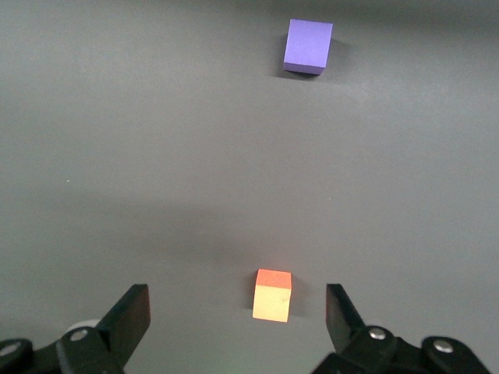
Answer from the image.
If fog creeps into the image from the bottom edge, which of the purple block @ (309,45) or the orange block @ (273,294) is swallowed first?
the orange block
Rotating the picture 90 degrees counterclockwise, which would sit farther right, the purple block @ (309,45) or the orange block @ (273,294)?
the orange block
